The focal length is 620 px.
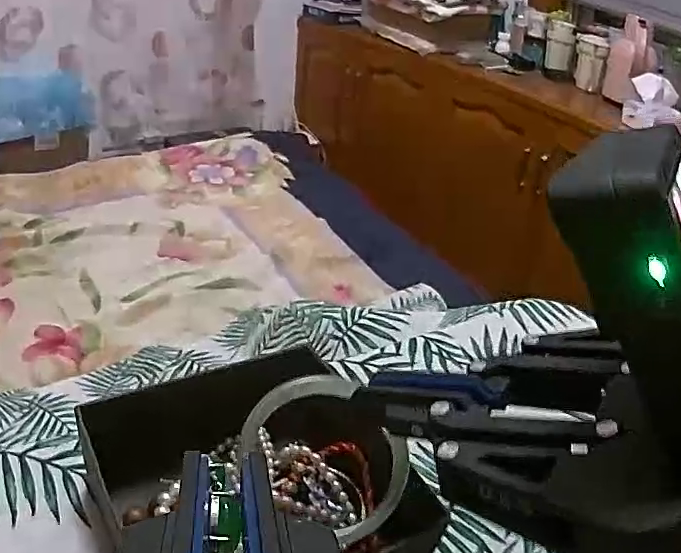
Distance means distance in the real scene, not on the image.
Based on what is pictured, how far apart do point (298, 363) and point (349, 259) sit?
0.794 m

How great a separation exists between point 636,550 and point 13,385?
0.778 meters

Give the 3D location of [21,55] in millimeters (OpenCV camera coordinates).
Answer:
(-991, -737, 1698)

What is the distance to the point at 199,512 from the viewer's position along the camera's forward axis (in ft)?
0.319

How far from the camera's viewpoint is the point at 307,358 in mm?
324

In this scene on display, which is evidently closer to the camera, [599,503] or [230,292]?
[599,503]

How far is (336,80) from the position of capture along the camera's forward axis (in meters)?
2.096

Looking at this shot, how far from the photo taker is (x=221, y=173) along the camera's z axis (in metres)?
1.370

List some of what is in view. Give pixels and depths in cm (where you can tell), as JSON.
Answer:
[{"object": "bangle", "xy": [277, 404]}, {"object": "box", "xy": [127, 434], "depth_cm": 28.2}]

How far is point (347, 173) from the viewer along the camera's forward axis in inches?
85.34

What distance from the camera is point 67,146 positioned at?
170.5 centimetres

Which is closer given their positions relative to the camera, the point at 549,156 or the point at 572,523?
the point at 572,523

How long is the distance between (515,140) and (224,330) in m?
0.986

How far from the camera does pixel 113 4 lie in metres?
1.785

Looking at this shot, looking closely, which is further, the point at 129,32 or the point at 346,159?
the point at 346,159

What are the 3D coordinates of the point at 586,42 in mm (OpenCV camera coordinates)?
(711, -651, 1547)

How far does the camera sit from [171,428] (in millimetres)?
296

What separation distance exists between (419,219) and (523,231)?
1.369ft
